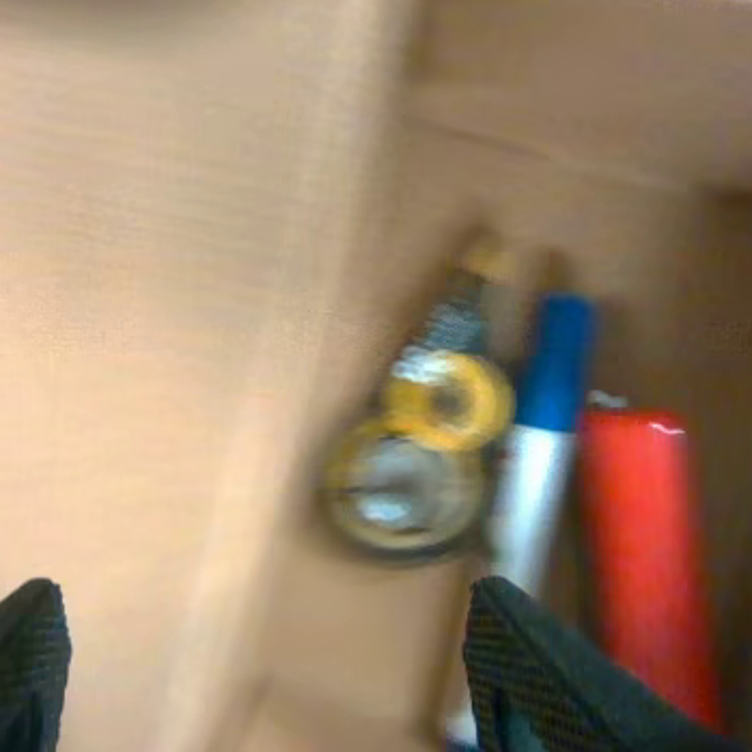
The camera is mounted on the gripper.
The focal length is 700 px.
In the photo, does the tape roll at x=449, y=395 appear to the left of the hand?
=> No.
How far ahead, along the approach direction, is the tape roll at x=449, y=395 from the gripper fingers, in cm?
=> 10.7 centimeters.
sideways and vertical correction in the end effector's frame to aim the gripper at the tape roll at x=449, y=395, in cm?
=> Right: 5.1 centimeters / down: 2.4 centimeters.
